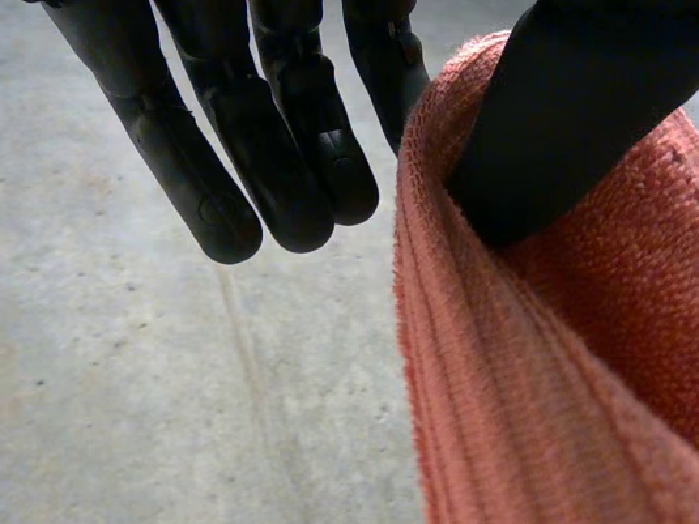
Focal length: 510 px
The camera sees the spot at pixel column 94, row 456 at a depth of 67 cm.
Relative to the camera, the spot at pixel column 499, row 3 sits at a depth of 142 cm.
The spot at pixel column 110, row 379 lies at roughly 71 cm from the camera.
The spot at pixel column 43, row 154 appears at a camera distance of 82 cm.
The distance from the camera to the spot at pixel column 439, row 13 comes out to 132 cm.
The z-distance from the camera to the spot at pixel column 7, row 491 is 62 cm.
